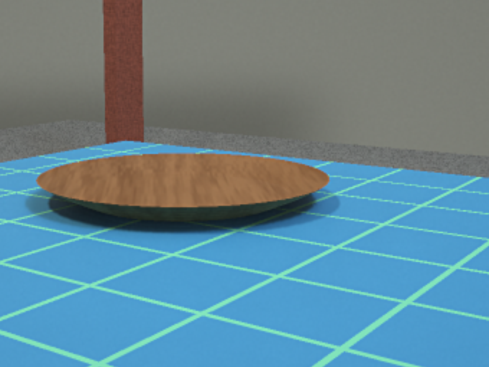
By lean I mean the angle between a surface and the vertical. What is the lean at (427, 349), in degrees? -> 90°
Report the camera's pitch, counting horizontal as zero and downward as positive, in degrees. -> 11°
